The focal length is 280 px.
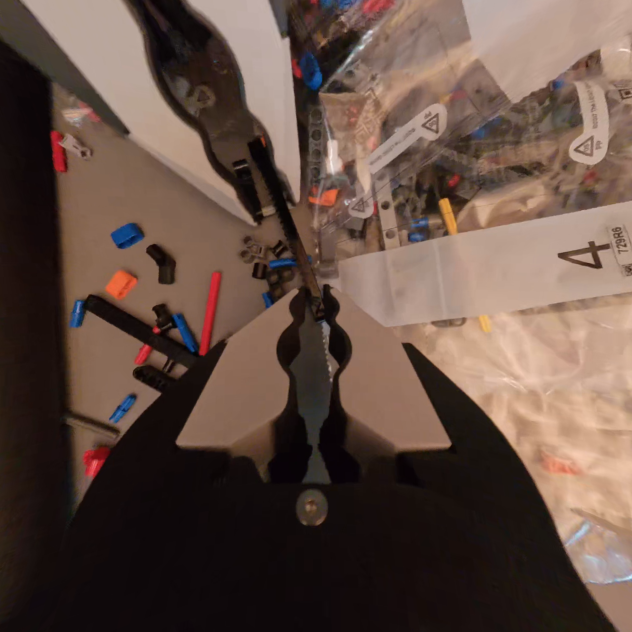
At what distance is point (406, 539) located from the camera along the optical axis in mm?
45

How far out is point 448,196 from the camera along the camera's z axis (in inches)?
5.46

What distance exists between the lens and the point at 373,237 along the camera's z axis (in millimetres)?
150

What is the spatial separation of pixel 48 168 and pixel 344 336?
201 millimetres

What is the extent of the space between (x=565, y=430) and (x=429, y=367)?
105 millimetres

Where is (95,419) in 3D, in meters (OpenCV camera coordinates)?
(-0.124, 0.058, 0.155)

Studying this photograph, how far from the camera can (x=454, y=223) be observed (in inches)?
5.39

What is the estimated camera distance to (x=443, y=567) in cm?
4.3

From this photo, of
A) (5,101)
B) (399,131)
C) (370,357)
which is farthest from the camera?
(5,101)

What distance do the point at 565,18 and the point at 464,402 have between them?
142 mm

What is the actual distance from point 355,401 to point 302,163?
0.456 feet

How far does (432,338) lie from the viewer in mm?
148

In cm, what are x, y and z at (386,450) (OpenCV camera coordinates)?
(1.7, 3.1, 6.4)

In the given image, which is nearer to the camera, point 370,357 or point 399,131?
point 370,357

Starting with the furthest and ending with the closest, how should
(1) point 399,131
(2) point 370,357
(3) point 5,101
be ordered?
(3) point 5,101
(1) point 399,131
(2) point 370,357

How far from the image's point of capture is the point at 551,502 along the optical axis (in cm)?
12.1

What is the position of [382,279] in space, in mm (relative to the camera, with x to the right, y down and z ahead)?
(36, -19, 148)

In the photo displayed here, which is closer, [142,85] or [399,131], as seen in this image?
[142,85]

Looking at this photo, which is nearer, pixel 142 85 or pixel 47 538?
pixel 142 85

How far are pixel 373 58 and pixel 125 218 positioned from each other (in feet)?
0.51

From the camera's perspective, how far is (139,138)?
0.356 feet

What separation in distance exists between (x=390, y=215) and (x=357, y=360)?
0.307ft

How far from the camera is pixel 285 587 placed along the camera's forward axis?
0.133 feet
